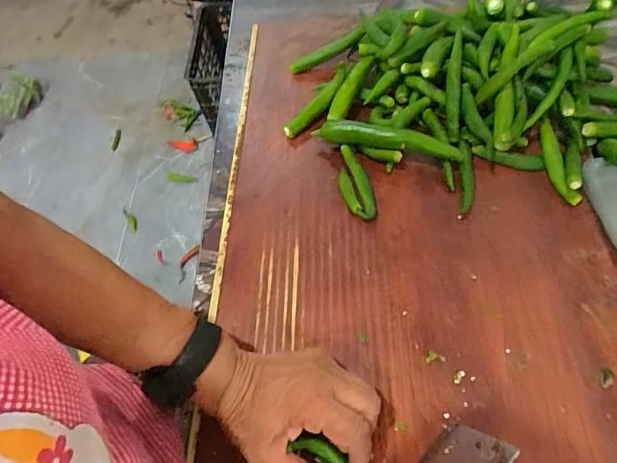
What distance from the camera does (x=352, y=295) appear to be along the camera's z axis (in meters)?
0.41

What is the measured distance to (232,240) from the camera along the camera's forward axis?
1.509ft

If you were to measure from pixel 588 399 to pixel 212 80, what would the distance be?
56.01 inches

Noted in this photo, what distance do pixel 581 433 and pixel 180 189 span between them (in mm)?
1431

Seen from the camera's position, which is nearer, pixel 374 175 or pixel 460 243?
pixel 460 243

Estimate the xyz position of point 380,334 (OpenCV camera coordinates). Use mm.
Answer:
(65, 92, 376)

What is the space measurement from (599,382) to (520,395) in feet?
0.21

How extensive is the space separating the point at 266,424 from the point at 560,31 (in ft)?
1.64

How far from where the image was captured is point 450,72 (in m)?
0.51

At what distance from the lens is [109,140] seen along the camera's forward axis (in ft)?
5.95

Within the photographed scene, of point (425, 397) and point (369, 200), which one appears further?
point (369, 200)

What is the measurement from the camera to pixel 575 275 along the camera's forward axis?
382mm

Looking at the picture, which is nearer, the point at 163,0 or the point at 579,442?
the point at 579,442

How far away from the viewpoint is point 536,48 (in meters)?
0.45

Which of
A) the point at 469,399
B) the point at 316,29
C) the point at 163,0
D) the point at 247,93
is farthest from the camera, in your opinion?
the point at 163,0

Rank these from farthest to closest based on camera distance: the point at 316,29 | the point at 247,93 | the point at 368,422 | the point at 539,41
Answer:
the point at 316,29 > the point at 247,93 > the point at 539,41 > the point at 368,422

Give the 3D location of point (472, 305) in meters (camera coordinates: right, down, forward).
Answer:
(0.151, 0.068, 0.381)

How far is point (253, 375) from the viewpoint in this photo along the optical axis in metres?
0.32

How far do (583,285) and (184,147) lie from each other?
1.50m

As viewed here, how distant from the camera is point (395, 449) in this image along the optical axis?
1.063ft

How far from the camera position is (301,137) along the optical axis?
0.52 m

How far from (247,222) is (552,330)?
317mm

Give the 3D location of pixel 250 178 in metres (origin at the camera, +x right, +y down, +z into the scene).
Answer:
(-0.068, -0.063, 0.512)
